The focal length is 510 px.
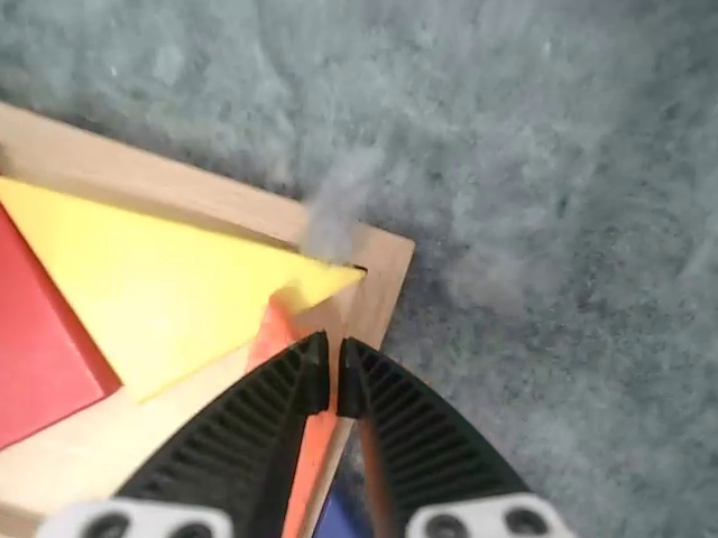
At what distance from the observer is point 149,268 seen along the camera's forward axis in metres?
0.13

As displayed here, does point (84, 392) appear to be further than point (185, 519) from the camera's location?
Yes

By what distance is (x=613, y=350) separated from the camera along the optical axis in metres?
0.14

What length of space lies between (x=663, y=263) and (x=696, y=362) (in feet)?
0.10

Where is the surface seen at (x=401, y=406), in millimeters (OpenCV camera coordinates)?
(9, 29, 102)

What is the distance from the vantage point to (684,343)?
0.14m

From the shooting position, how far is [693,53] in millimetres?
129

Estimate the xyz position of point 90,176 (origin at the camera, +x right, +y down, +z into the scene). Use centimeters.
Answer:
(-6.6, -2.2, 12.8)

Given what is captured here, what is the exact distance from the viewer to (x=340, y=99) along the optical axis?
133 millimetres

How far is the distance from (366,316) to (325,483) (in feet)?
0.15

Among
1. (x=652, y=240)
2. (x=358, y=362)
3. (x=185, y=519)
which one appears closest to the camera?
(x=185, y=519)

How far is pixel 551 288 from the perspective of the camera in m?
0.14

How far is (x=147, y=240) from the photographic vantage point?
130 mm

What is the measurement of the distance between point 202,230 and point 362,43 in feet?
0.21

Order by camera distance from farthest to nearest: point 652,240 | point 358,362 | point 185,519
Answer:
1. point 652,240
2. point 358,362
3. point 185,519

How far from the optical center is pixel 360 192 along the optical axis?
0.14 m

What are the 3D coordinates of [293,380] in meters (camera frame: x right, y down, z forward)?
(-0.013, 0.025, 0.107)

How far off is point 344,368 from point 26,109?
4.25 inches

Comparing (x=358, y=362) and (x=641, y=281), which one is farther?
(x=641, y=281)

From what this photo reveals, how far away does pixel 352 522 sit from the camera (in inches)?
5.57

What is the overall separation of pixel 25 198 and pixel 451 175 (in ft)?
0.36

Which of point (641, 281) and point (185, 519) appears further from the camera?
point (641, 281)

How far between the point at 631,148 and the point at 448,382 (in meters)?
0.08
